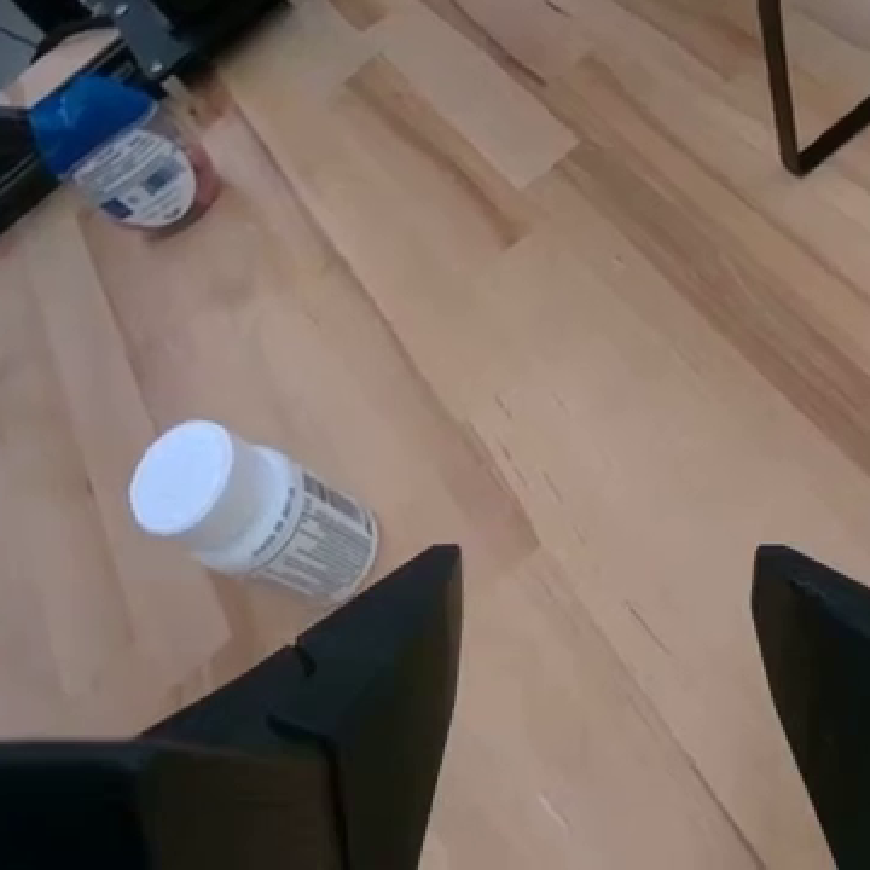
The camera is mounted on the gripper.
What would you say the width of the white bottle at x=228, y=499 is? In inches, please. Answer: 1.9 inches.
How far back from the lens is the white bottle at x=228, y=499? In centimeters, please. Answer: 26.9 centimeters.
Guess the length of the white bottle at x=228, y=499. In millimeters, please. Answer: 98 millimeters.
